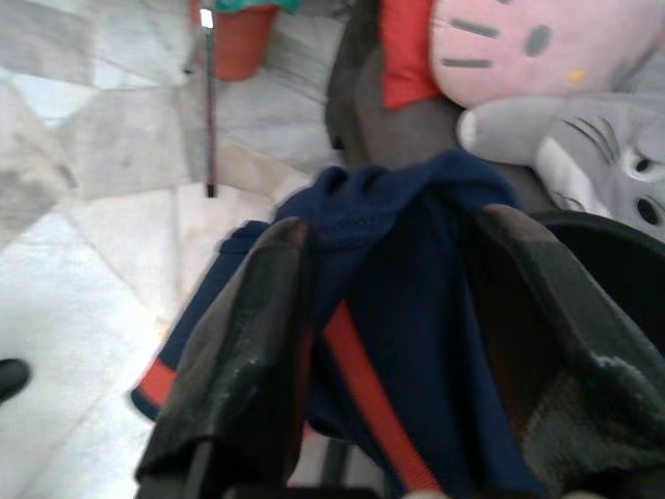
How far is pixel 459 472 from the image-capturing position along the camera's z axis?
0.098m

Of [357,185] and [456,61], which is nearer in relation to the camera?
[357,185]

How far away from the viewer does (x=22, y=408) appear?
707mm

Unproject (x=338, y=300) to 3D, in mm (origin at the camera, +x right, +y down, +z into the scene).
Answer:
(1, 13, 95)

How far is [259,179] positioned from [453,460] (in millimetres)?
1009

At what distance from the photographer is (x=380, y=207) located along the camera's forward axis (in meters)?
0.096

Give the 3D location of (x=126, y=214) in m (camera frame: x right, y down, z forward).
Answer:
(-0.445, -0.065, 0.906)

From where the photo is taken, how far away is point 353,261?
94mm

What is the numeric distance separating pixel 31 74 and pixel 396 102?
865 millimetres

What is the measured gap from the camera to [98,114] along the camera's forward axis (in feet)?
3.278

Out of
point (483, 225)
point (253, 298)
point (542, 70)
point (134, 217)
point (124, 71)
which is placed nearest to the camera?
point (253, 298)

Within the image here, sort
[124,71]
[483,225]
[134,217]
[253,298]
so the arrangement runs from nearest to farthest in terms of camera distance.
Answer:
[253,298] < [483,225] < [134,217] < [124,71]

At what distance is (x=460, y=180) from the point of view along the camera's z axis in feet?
0.336

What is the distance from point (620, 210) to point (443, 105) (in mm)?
326

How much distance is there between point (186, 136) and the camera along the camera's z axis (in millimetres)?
1051

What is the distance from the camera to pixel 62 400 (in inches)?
28.64

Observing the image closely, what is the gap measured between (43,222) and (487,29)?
88.2cm

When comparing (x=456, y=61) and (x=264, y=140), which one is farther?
(x=264, y=140)

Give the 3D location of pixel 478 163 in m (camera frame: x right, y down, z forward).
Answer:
(0.036, -0.020, 0.104)

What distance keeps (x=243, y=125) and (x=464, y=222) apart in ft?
3.646

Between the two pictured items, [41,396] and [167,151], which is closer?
[41,396]

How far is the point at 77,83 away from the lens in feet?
3.349

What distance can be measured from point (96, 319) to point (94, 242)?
0.533 ft
